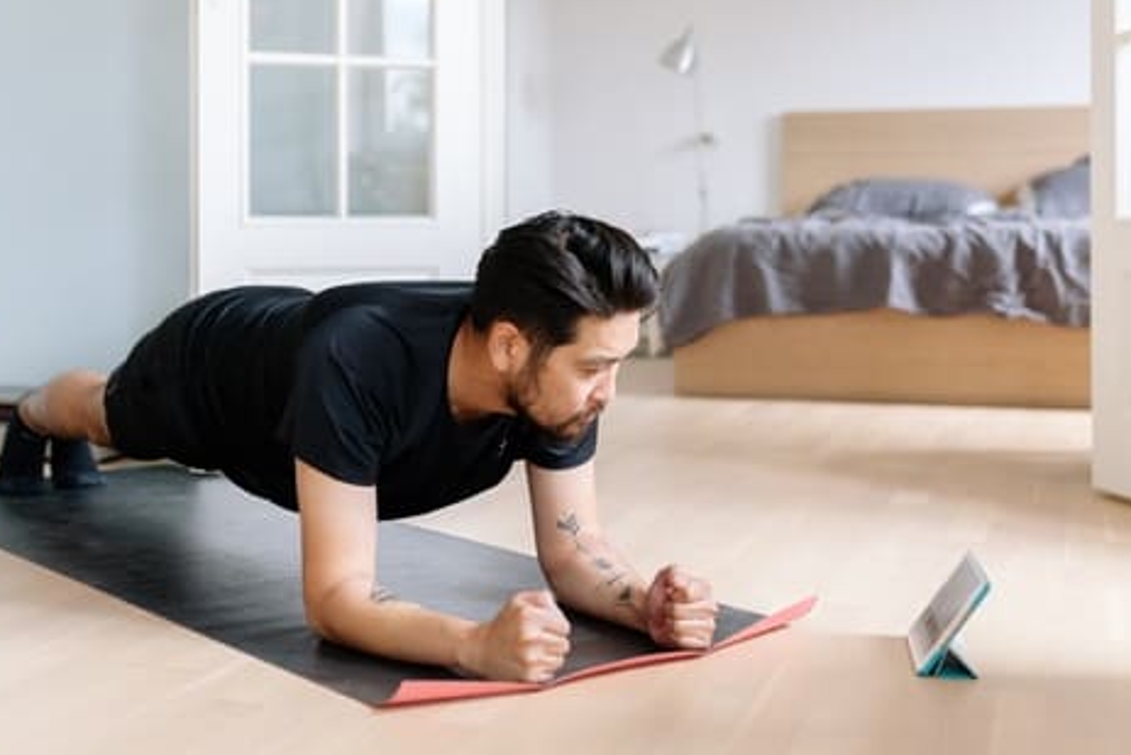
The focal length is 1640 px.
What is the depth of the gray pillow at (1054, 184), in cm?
684.4
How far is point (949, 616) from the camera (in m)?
1.978
